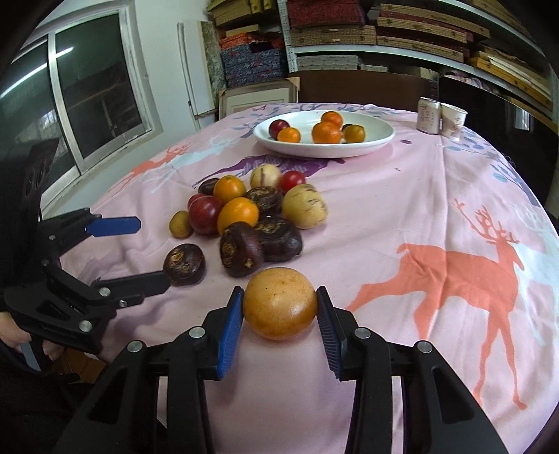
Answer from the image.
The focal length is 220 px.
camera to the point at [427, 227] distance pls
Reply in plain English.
Somewhere near 175 mm.
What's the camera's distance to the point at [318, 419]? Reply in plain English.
About 79 mm.
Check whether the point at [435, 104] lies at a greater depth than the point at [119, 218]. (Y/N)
Y.
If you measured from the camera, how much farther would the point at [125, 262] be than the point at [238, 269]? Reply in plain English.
It's 32 mm deeper.
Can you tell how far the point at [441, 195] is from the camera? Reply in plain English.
207 mm from the camera.
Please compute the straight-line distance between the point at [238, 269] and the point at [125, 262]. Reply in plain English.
It's about 139 mm.
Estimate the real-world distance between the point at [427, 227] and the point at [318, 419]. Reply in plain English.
roughly 187 mm
